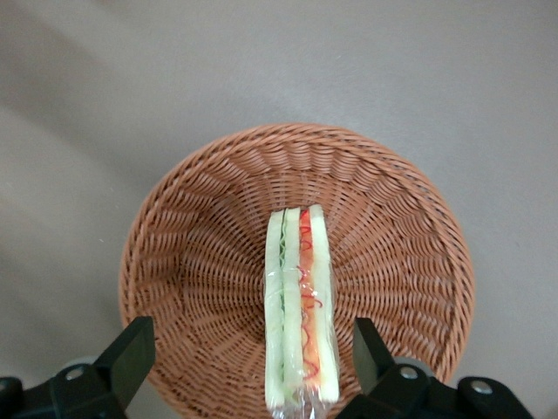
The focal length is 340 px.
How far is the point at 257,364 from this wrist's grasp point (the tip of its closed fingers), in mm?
194

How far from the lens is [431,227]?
27.0 cm

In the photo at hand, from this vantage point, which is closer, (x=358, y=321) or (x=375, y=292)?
(x=358, y=321)

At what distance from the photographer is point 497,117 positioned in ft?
0.996

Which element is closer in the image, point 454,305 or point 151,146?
point 454,305

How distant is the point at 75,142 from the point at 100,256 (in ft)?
0.369

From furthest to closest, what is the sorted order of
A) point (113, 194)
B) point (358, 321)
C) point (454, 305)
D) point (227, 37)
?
point (113, 194) → point (227, 37) → point (454, 305) → point (358, 321)

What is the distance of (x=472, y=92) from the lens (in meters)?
0.301

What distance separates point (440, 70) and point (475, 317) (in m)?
0.237

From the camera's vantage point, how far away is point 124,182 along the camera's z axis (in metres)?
0.325

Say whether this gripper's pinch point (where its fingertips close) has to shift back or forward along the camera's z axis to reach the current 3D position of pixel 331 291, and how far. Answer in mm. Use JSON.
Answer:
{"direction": "forward", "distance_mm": 80}

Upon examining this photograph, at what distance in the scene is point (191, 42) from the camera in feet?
0.998

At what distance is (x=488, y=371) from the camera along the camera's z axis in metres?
0.339

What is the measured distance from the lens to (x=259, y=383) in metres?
0.333

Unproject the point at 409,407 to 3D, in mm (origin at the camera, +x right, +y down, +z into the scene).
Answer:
(34, 51, 88)

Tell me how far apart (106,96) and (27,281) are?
0.205m

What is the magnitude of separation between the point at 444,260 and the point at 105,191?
312mm

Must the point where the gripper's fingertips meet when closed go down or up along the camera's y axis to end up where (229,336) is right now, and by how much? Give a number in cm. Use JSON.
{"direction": "down", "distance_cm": 6.7}

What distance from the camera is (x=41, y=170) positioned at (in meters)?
0.326

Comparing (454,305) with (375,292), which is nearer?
(454,305)

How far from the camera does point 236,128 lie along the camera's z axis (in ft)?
1.030

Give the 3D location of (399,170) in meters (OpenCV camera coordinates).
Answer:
(0.090, -0.033, 0.257)

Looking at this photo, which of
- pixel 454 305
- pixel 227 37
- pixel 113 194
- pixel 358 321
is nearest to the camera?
pixel 358 321

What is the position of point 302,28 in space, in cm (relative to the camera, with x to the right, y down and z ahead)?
(1.9, -16.5, 29.9)

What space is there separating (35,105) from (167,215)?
0.573ft

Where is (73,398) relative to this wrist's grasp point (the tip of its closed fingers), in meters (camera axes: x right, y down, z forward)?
(-0.045, -0.002, -0.071)

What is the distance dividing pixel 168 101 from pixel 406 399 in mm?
303
